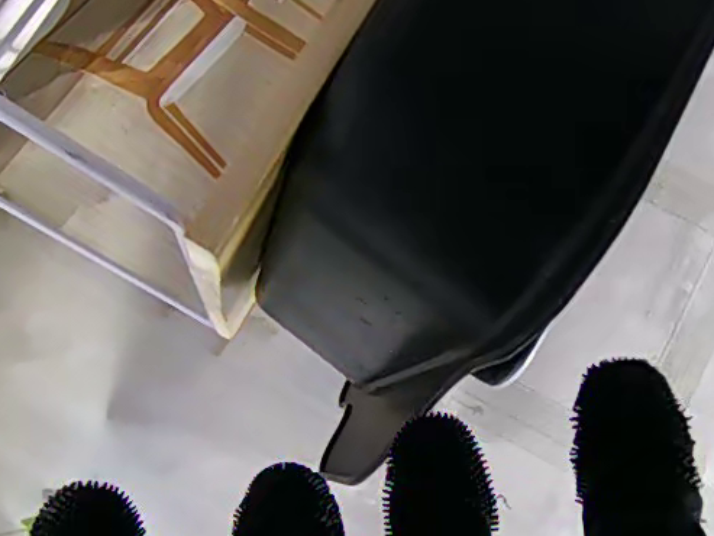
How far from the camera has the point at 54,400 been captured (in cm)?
71.1

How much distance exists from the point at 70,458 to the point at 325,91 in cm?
61.5

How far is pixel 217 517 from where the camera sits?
0.699 meters

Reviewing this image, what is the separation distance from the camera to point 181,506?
0.704m

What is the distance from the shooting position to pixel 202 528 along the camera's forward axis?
699 mm

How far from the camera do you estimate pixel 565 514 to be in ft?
2.203

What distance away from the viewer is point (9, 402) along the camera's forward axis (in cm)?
70.2

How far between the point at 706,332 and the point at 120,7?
647 millimetres

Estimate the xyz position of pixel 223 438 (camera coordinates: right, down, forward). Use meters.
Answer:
(-0.114, 0.152, 0.716)

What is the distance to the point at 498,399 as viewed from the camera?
0.699 meters

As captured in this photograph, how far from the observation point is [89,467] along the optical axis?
2.302 feet

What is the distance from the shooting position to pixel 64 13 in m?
0.825

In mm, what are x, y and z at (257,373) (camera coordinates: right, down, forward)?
(-87, 96, 733)

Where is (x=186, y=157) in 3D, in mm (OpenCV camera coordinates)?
(-159, -104, 801)
